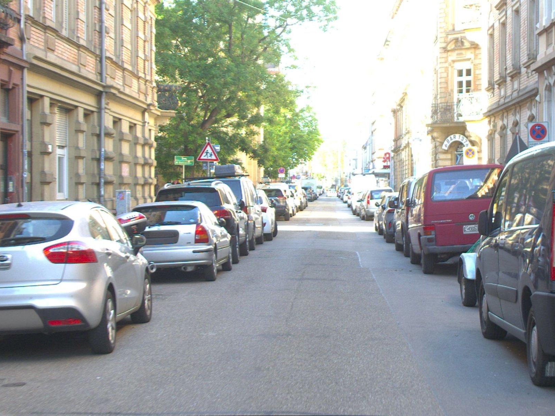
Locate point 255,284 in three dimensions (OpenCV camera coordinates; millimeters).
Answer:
(-357, 1208, 18971)

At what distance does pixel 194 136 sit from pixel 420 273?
35158mm

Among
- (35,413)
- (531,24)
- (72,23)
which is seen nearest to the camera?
(35,413)

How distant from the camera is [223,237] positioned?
1994 centimetres

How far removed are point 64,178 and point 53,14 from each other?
389 centimetres

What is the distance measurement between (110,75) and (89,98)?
229cm

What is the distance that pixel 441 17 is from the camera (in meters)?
67.0

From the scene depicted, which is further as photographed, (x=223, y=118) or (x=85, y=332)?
(x=223, y=118)

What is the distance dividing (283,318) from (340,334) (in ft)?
4.57

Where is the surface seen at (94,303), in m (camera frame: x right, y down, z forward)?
(-1.65, 0.86, 10.74)

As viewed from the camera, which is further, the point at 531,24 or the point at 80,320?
the point at 531,24

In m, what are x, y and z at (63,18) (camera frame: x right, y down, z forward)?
(-5.11, -4.51, 28.43)

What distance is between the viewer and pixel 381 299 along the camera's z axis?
54.6 ft

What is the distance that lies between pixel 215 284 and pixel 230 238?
1930mm

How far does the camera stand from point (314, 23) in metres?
51.7

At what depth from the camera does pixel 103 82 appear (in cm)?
3118

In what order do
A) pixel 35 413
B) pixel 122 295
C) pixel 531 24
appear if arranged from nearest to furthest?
pixel 35 413, pixel 122 295, pixel 531 24

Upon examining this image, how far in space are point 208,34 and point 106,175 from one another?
22535 millimetres

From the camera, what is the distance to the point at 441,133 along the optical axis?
2580 inches

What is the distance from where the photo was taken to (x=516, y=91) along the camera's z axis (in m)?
37.6

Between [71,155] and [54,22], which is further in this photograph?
[71,155]

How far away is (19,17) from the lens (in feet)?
66.7

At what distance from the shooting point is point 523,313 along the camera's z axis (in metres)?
9.95
